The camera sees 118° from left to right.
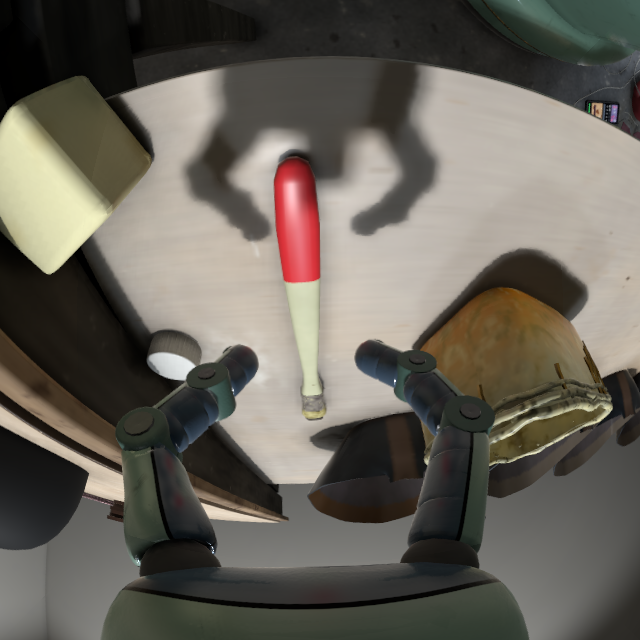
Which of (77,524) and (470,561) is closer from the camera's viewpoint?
(470,561)

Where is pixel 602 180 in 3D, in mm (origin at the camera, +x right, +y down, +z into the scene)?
(126, -62, 87)

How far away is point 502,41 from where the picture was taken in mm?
369

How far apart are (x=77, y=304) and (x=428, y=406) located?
5.73 inches

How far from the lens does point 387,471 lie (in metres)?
0.238

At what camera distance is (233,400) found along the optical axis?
0.078 metres

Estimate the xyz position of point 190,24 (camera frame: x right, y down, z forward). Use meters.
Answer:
(-0.100, -0.228, 0.145)

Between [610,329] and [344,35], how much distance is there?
611 millimetres

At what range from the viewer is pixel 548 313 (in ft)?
0.422

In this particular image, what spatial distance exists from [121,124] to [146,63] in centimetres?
62.0

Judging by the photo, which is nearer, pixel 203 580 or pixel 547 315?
pixel 203 580

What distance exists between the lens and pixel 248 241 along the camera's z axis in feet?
0.379

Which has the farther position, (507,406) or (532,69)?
(532,69)

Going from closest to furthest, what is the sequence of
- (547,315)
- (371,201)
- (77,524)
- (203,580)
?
(203,580) → (371,201) → (547,315) → (77,524)

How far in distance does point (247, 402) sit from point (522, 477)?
364 millimetres

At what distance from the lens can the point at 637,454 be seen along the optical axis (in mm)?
993

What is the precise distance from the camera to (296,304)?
13.1 centimetres

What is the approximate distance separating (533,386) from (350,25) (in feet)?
2.078

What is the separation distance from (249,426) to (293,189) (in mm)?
241

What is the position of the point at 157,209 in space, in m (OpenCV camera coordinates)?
(-0.061, -0.041, 0.100)

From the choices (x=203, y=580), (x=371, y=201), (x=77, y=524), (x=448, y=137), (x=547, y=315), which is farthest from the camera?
(x=77, y=524)

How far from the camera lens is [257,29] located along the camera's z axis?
0.381 meters

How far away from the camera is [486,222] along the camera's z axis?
111 mm
